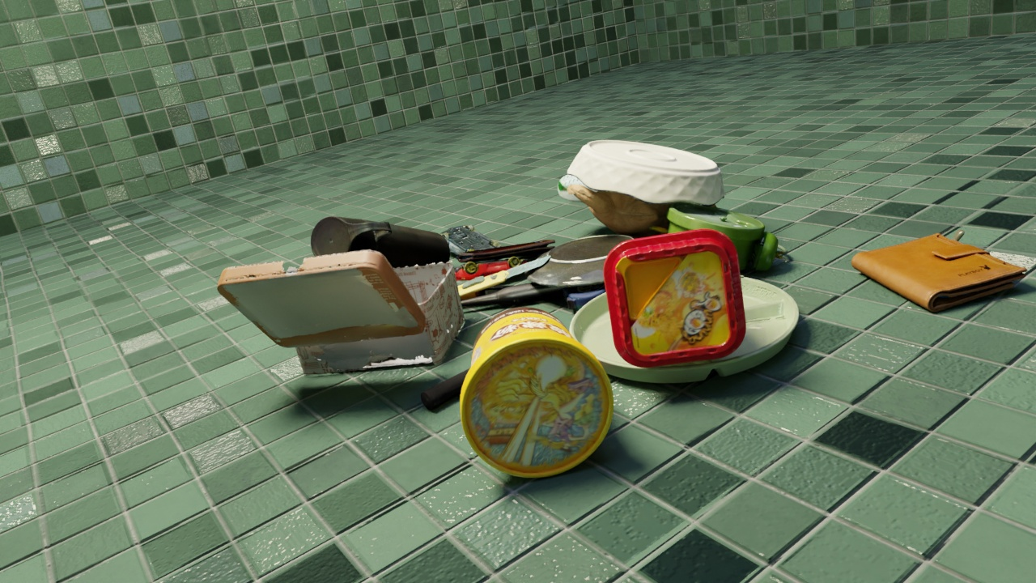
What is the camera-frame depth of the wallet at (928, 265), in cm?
77.7
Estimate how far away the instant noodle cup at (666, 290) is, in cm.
69.0
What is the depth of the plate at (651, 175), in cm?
97.7
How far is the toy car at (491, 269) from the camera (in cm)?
102.2
